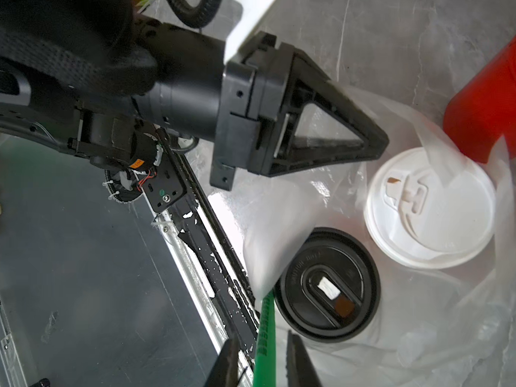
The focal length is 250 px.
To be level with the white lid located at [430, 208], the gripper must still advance 10cm.
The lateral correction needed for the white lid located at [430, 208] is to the right.
